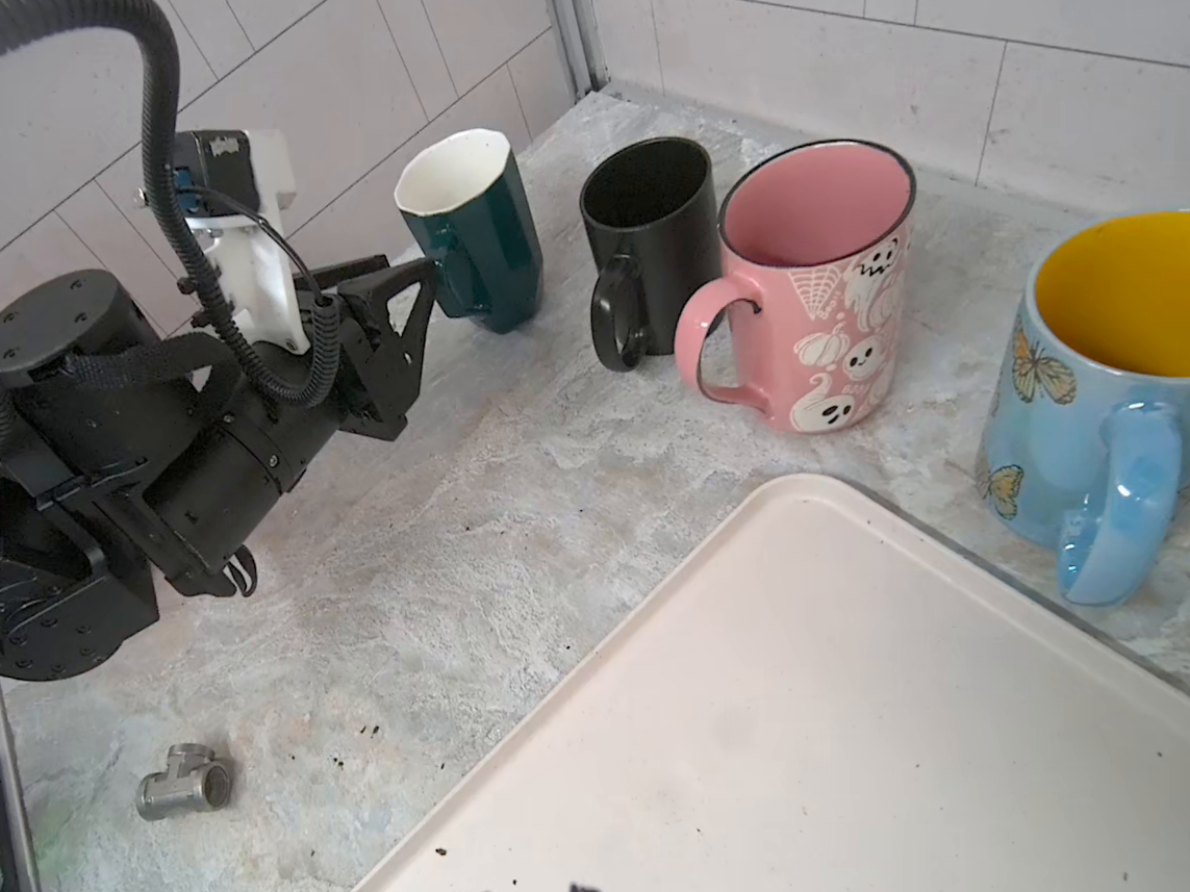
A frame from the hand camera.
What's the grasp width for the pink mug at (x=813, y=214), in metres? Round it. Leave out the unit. 0.09
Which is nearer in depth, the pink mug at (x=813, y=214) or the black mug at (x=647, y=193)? pink mug
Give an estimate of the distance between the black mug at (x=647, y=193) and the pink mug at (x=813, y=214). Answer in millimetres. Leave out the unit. 126
